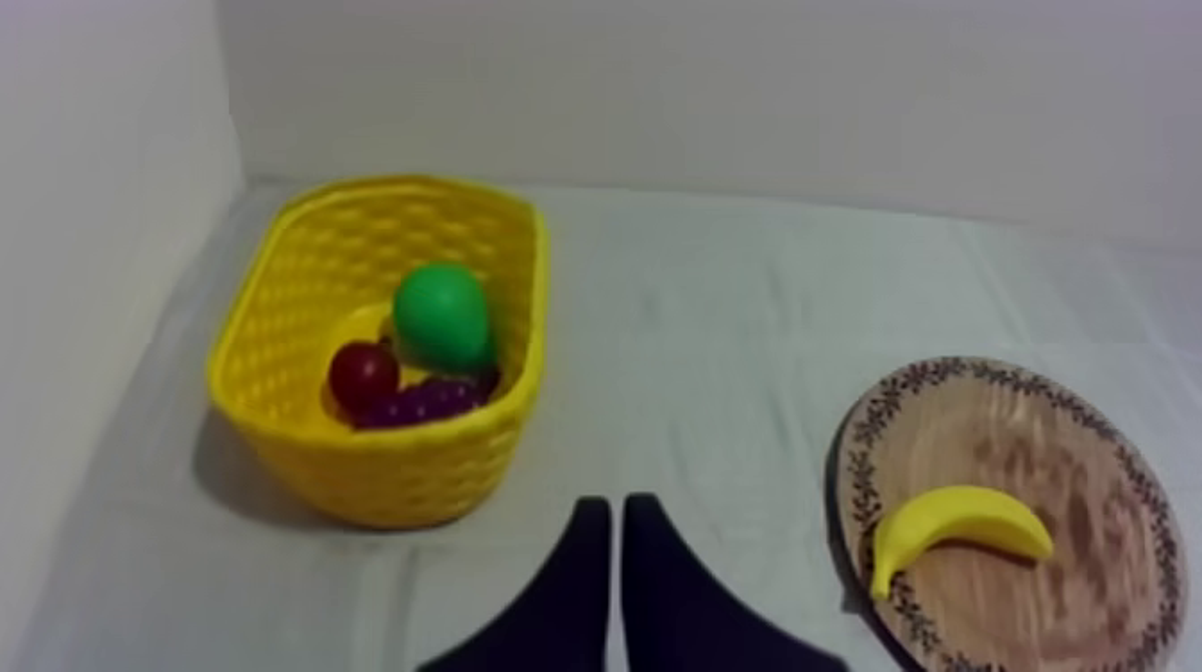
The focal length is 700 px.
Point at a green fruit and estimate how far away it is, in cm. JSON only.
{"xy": [440, 304], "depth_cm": 43.0}
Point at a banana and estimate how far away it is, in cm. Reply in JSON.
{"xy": [973, 513], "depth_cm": 37.4}
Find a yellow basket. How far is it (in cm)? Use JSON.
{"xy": [360, 229], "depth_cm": 46.0}
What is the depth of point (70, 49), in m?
0.351
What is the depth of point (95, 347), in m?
0.401
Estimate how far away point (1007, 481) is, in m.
0.431
